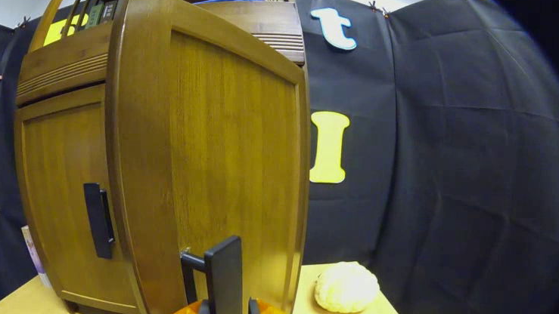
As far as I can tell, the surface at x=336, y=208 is 104.3 cm from the camera.
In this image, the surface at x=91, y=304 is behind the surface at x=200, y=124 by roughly 16.2 cm.
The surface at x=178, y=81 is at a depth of 14.1 cm.
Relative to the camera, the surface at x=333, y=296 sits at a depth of 50.6 cm.
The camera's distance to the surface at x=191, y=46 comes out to 15.0 cm.
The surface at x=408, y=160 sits 100.2 cm from the camera.
